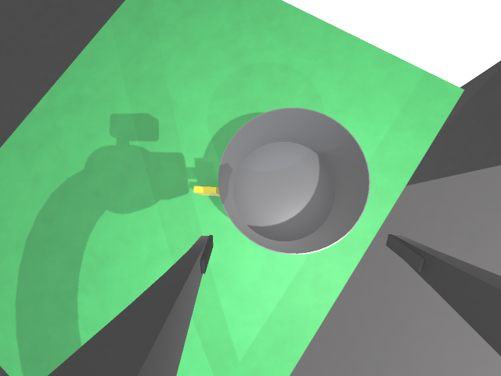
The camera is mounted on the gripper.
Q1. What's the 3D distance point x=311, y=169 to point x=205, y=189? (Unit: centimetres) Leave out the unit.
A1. 25

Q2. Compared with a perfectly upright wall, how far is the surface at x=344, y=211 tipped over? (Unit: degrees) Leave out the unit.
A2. 0

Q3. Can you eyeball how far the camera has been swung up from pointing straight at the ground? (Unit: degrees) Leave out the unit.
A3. 10

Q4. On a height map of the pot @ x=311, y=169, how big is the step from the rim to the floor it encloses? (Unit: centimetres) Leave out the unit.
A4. 15

